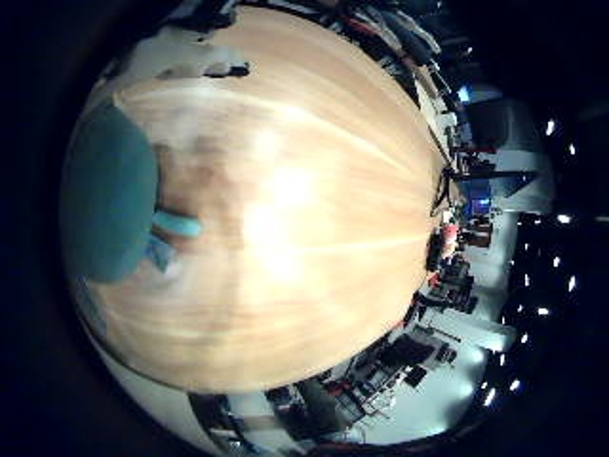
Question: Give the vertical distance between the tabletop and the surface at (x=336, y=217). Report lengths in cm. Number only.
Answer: 0.0

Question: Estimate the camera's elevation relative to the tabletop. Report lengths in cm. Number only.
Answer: 14.9

